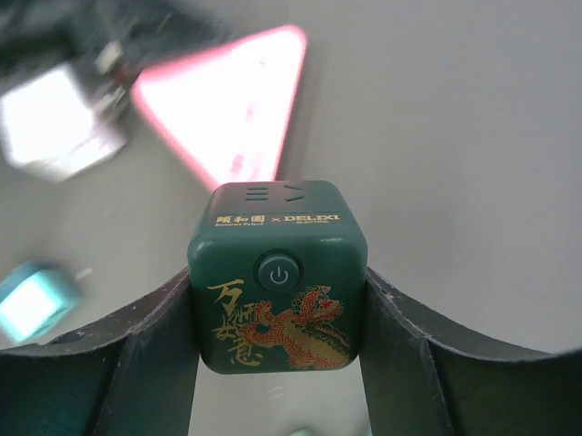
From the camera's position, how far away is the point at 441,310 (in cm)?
27.8

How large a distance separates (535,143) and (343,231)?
27.5cm

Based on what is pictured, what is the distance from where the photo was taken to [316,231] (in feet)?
0.359

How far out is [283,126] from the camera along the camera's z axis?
0.907ft

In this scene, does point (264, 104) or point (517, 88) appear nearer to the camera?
point (264, 104)

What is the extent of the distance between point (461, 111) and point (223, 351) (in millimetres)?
284

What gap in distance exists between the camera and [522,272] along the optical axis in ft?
0.922

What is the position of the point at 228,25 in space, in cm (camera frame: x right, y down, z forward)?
(-5.7, -17.5, 32.5)

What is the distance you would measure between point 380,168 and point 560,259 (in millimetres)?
159

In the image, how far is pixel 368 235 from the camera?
0.290 meters

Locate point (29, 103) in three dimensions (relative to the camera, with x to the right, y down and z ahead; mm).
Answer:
(-187, -81, 254)

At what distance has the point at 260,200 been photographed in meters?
0.129

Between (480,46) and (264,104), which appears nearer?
(264,104)

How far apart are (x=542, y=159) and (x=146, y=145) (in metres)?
0.334

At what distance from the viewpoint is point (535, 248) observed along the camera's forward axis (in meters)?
0.284

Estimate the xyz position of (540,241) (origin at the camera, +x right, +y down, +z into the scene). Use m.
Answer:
(0.200, 0.019, 0.285)

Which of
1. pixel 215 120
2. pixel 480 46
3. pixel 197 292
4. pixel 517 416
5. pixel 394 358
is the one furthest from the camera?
pixel 480 46

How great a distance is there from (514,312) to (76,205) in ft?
1.203

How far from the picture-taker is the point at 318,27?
322 millimetres

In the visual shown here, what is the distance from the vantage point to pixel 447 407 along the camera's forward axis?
0.061 meters

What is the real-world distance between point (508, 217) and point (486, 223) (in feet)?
0.062

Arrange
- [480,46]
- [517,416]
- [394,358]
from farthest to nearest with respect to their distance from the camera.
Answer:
[480,46] → [394,358] → [517,416]

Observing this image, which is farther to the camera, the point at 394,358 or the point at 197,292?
the point at 197,292
